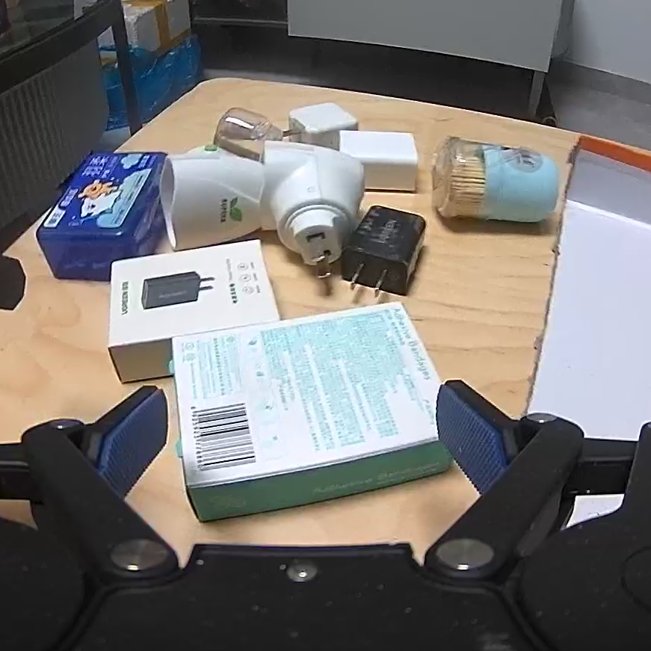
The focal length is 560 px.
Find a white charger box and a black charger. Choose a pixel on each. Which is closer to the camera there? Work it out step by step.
White charger box: pixel (200, 290), depth ≈ 25.1 cm
Black charger: pixel (383, 250), depth ≈ 28.0 cm
Compare the depths: 25.1 < 28.0
Answer: white charger box
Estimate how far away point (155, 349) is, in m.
0.232
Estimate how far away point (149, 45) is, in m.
1.218
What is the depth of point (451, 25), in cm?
108.9
